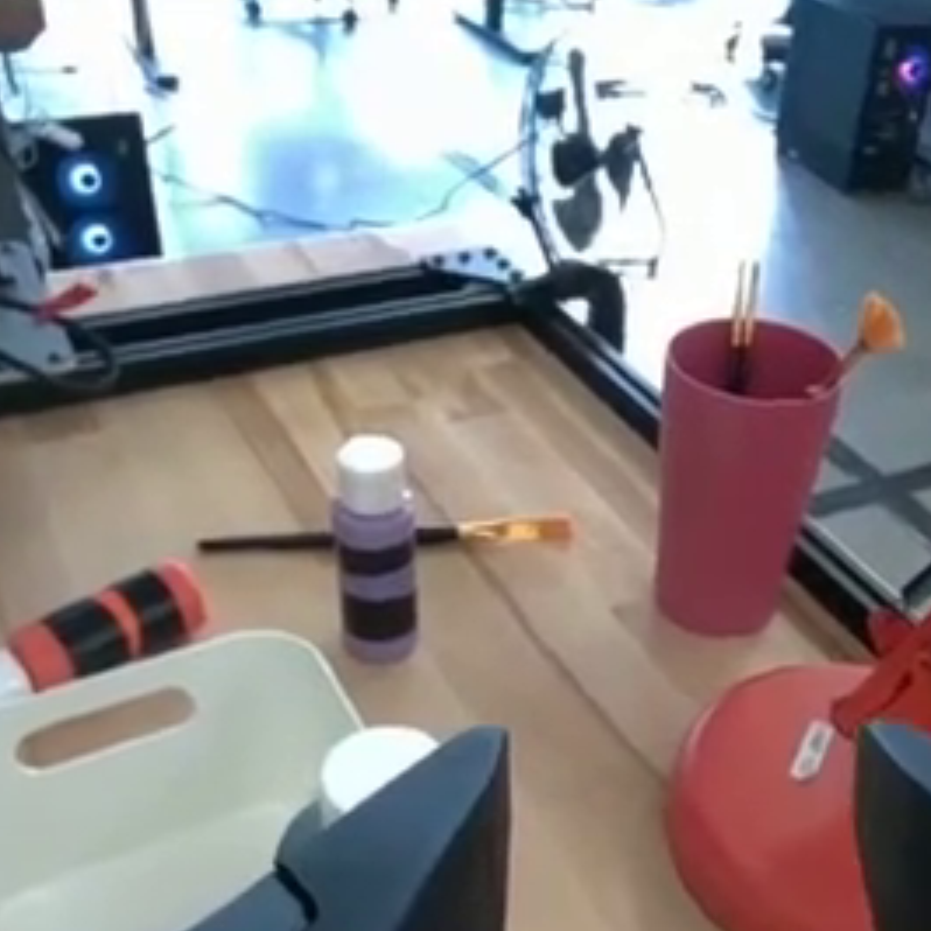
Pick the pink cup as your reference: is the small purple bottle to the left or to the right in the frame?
left
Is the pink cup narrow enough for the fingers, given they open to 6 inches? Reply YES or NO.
YES
